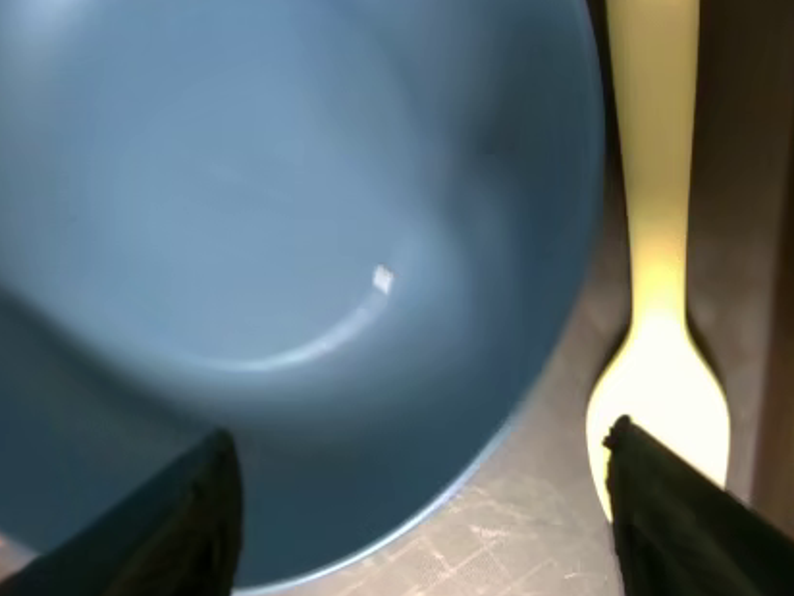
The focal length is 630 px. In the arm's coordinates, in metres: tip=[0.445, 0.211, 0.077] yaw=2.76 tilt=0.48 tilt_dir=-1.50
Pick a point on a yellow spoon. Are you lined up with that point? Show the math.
Yellow spoon: at (660, 388)
Going straight down, the gripper lands at: (456, 408)
Offset right in the picture: about 0.047 m
Offset up in the picture: about 0.002 m
Picture right, in the arm's axes = (cos(yaw), sin(yaw)) = (cos(2.76), sin(2.76)) = (-0.928, 0.372)
Picture up, in the arm's axes = (-sin(yaw), cos(yaw)) = (-0.372, -0.928)
Move = offset right * picture right + offset up * picture up = 0.047 * (-0.928, 0.372) + 0.002 * (-0.372, -0.928) = (-0.044, 0.016) m
Target = tip + move = (0.445, 0.211) + (-0.044, 0.016) = (0.401, 0.227) m
Distance to move = sqrt((-0.044)^2 + 0.016^2) = 0.047 m
Lined up (within 0.02 m)? 0.047 >= 0.02, so no
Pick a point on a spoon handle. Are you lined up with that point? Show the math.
Spoon handle: at (660, 176)
Going straight down, the gripper lands at: (456, 408)
Offset right in the picture: about 0.046 m
Offset up in the picture: about 0.054 m
Picture right, in the arm's axes = (cos(yaw), sin(yaw)) = (cos(2.76), sin(2.76)) = (-0.928, 0.372)
Picture up, in the arm's axes = (-sin(yaw), cos(yaw)) = (-0.372, -0.928)
Move = offset right * picture right + offset up * picture up = 0.046 * (-0.928, 0.372) + 0.054 * (-0.372, -0.928) = (-0.063, -0.033) m
Target = tip + move = (0.445, 0.211) + (-0.063, -0.033) = (0.382, 0.178) m
Distance to move = sqrt((-0.063)^2 + (-0.033)^2) = 0.071 m
Lined up (within 0.02 m)? 0.071 >= 0.02, so no
